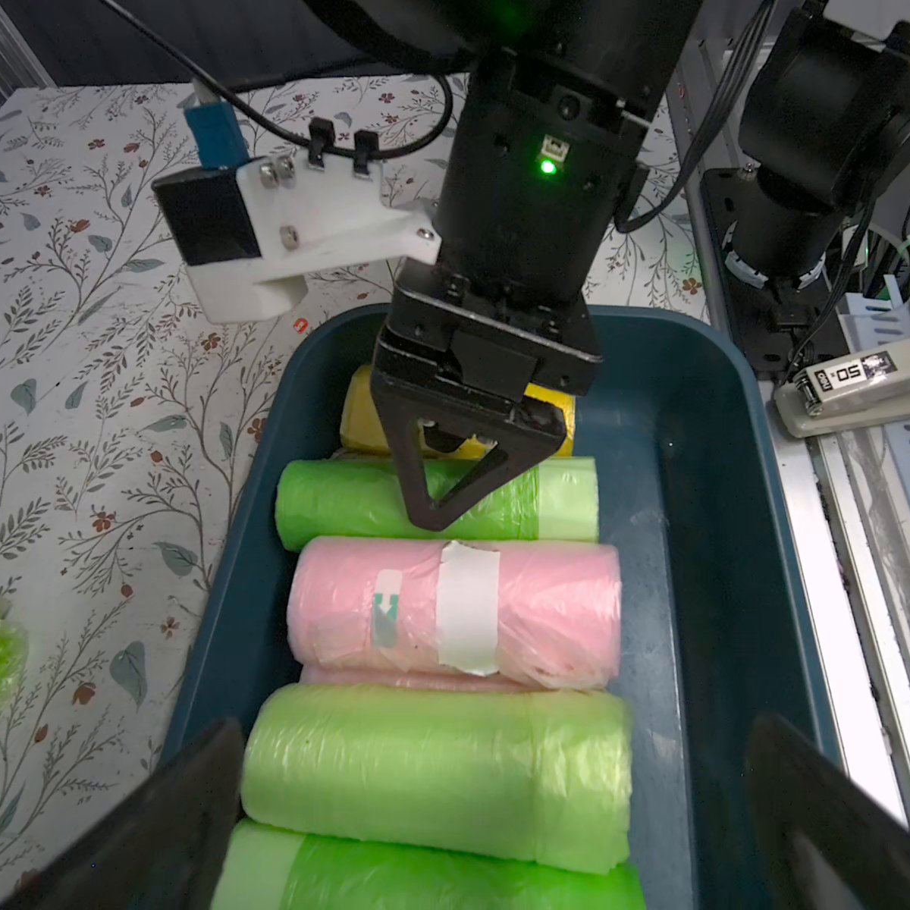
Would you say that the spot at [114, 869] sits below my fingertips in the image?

Yes.

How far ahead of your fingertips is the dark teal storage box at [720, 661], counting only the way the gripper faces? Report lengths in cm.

11.7 cm.

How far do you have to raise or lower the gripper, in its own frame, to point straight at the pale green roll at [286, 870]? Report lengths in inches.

Down: 4.2 in.

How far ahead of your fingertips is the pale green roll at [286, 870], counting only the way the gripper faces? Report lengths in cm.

3.2 cm.

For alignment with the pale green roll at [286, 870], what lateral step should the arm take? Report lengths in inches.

Left: 2.7 in.

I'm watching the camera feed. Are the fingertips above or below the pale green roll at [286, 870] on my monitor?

Above.

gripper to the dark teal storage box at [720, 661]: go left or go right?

Right.

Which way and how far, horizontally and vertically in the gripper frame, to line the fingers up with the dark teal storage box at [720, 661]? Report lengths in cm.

Right: 11.3 cm and down: 11.0 cm.

